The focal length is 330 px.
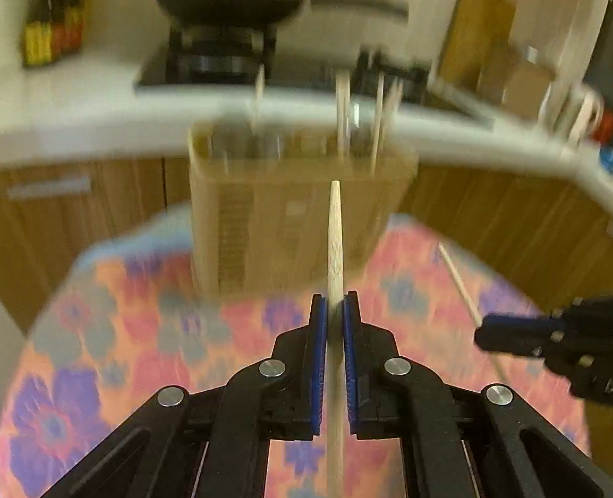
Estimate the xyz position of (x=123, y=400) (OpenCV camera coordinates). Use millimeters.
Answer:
(-143, 119, 205)

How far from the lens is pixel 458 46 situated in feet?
3.033

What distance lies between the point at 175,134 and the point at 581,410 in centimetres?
58.9

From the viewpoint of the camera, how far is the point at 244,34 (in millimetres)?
556

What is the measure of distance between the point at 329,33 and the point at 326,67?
28.3 centimetres

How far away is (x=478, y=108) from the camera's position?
76.3 cm

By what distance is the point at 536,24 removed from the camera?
0.912 meters

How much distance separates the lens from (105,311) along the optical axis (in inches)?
9.99

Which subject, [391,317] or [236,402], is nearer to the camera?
[236,402]

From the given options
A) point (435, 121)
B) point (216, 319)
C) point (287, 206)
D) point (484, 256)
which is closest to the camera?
point (287, 206)

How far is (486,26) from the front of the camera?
0.882m

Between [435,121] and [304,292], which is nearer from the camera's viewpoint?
[304,292]

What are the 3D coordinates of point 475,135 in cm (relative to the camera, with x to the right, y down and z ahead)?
(31.2, -21.0, 52.2)

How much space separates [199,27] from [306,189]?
481 millimetres

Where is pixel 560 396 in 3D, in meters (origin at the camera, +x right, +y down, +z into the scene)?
(0.287, 0.182, 0.265)

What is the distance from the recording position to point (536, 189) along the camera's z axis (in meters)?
0.725

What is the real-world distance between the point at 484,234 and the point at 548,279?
35.2cm

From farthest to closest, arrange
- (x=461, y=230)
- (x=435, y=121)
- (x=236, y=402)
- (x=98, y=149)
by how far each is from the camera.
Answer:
(x=461, y=230) > (x=435, y=121) > (x=98, y=149) > (x=236, y=402)

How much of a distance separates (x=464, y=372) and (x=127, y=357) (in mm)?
311

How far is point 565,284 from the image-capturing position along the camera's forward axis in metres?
0.785

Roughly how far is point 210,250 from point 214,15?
0.446 m

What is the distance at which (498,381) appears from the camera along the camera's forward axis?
0.918 feet

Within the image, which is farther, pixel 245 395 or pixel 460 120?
pixel 460 120
